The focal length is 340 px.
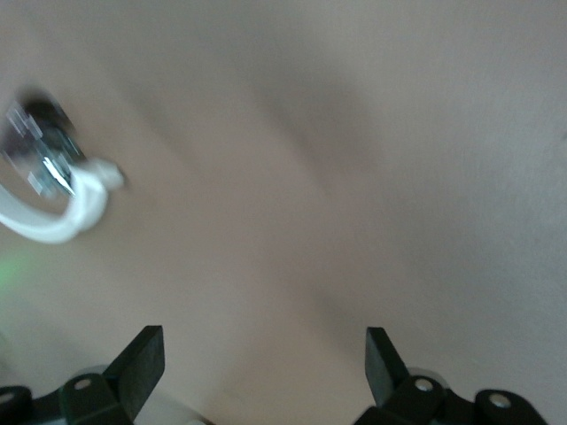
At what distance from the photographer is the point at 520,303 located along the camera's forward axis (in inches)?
8.81

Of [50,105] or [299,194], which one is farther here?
[50,105]

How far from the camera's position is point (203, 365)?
36.5 cm

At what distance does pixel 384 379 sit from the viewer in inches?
4.74

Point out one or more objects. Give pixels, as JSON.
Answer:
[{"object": "white cable", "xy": [87, 199]}]

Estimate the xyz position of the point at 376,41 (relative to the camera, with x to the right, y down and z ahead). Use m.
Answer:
(0.048, -0.093, 0.181)

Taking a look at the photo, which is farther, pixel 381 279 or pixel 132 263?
pixel 132 263

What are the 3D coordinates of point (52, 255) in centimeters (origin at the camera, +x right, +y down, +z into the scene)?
(-24.5, 4.1, 35.8)

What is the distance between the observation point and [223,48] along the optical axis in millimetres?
208

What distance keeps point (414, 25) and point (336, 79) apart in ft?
0.154

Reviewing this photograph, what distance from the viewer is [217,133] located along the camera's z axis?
0.235 meters

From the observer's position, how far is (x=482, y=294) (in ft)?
0.752

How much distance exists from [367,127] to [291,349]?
0.685ft

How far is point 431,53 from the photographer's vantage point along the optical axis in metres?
0.176

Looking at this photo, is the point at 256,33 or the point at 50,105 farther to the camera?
the point at 50,105

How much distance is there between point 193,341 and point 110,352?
0.138 m

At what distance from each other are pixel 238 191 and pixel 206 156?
0.034 metres

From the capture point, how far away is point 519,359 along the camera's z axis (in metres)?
0.243
